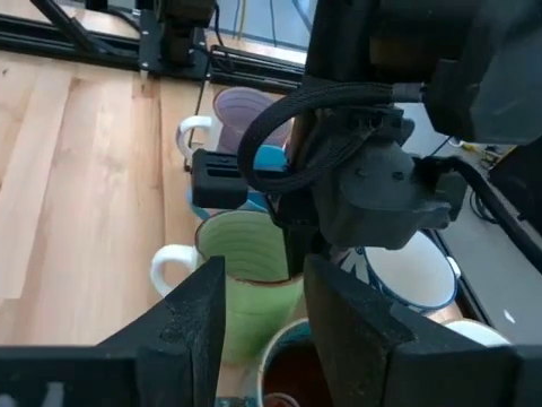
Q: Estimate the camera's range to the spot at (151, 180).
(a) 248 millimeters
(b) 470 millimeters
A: (b) 470 millimeters
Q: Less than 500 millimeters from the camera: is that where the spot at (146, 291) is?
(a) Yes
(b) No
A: (a) Yes
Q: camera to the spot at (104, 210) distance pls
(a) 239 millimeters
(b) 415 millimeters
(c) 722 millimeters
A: (b) 415 millimeters
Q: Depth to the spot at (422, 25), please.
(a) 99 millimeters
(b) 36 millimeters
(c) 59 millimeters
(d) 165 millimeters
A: (d) 165 millimeters
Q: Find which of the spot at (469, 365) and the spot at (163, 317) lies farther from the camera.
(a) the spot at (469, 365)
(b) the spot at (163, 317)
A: (b) the spot at (163, 317)
